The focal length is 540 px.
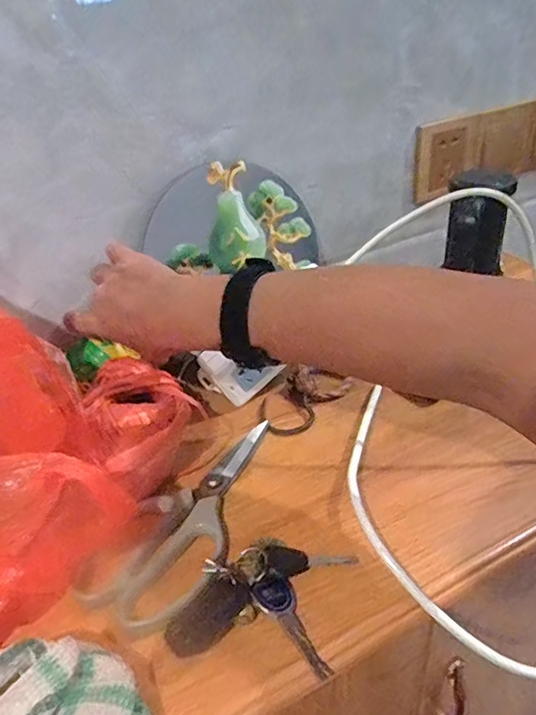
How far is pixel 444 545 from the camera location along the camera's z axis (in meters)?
0.382

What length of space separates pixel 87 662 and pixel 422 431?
308 mm

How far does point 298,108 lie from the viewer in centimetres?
52.6

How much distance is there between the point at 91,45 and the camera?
16.00 inches

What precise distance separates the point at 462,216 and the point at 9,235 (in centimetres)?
41.3

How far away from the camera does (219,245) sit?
0.511m

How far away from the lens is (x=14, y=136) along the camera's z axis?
0.422 m

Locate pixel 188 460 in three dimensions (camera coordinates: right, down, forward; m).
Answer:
(-0.068, 0.089, 0.459)

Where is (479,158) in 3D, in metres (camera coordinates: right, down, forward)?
(0.257, -0.241, 0.650)

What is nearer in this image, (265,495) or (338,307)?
(338,307)

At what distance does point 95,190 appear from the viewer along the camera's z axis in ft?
1.529

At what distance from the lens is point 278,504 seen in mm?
419

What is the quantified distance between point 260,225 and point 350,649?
0.376 metres

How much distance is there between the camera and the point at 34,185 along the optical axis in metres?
0.445

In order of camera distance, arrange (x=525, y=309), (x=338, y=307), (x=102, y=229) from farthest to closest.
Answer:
(x=102, y=229) > (x=338, y=307) > (x=525, y=309)

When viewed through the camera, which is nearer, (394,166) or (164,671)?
(164,671)

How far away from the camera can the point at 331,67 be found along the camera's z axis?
20.48 inches

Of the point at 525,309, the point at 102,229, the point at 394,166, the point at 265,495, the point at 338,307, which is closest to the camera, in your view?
the point at 525,309

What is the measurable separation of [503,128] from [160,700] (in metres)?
0.674

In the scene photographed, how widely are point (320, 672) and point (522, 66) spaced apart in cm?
67.0

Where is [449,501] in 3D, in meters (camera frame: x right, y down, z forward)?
(0.138, 0.110, 0.408)

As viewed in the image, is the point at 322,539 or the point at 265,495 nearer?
the point at 322,539

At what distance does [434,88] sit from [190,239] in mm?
325
